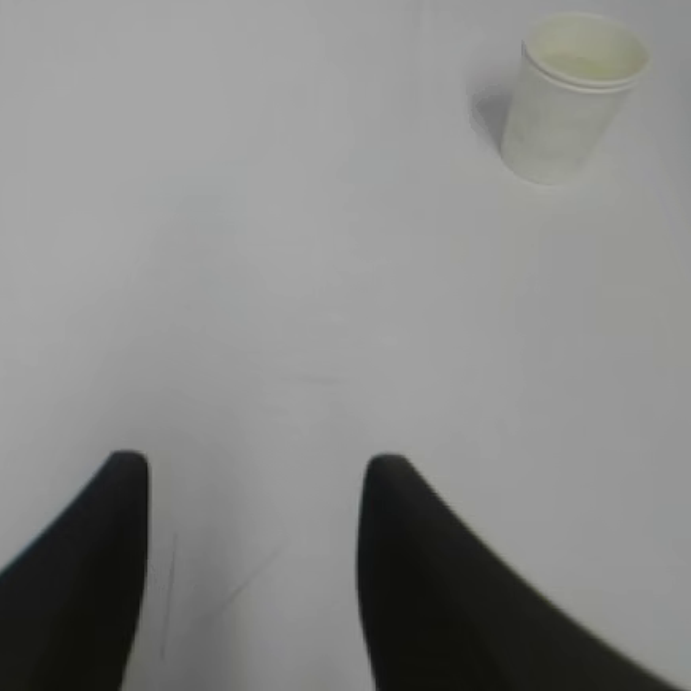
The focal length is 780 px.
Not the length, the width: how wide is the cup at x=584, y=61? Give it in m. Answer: About 0.060 metres, judging by the image.
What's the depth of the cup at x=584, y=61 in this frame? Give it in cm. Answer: Estimated at 49.6 centimetres.
